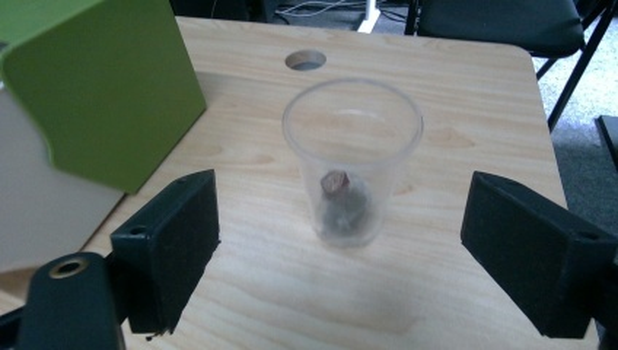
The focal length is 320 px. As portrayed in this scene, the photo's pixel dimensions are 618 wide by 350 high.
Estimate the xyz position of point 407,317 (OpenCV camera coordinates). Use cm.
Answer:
(5.8, 8.3, 18.4)

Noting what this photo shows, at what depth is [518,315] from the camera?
18.0 cm

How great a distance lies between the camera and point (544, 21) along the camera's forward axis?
0.74m

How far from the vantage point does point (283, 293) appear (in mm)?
197

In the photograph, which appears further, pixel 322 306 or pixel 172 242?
pixel 322 306

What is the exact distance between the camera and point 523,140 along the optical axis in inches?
10.63

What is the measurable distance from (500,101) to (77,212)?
0.37m

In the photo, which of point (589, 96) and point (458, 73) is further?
point (589, 96)

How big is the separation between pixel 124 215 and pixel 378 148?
0.649 ft

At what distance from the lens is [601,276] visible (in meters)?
0.06

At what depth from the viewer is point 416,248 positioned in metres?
0.21

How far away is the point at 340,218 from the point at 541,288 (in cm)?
11.8

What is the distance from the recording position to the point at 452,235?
0.22 meters

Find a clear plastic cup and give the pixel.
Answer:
(351, 159)

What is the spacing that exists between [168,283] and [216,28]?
466 millimetres

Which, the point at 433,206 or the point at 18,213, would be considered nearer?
the point at 18,213

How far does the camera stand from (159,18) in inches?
9.56

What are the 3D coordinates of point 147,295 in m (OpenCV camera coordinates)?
(-0.033, 0.025, 0.065)
